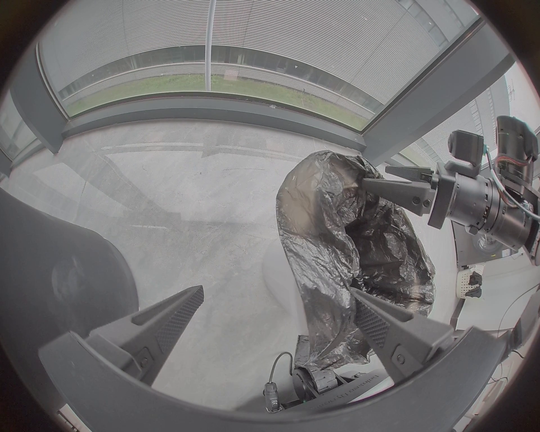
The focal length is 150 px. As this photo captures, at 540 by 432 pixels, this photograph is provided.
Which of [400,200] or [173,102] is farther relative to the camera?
[173,102]

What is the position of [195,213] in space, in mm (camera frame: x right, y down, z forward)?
(-181, -8, 334)

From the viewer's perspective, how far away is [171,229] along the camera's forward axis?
310 millimetres

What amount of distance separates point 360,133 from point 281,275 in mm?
655

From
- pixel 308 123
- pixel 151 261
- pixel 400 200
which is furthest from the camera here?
pixel 308 123

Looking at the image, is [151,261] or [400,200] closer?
[400,200]

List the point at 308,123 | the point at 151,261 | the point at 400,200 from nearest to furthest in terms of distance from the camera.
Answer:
the point at 400,200 → the point at 151,261 → the point at 308,123

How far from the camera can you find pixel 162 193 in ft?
1.063

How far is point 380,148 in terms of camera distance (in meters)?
0.455

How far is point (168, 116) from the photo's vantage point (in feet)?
1.202

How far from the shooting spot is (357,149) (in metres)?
0.537

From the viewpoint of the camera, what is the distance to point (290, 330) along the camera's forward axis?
31.5cm

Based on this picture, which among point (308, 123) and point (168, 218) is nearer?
point (168, 218)

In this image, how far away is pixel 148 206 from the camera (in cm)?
30.6

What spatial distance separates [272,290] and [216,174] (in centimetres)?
33.3

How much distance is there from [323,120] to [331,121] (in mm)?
38

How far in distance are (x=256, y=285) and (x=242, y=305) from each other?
57 mm

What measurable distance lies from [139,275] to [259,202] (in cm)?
35.5

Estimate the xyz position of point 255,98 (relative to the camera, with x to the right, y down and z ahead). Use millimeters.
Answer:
(-45, -395, 402)

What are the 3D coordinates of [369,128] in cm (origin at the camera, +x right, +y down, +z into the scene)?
(41.6, -36.7, 47.2)

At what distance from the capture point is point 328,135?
488mm

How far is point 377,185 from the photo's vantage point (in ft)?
0.397

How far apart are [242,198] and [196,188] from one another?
0.123 m
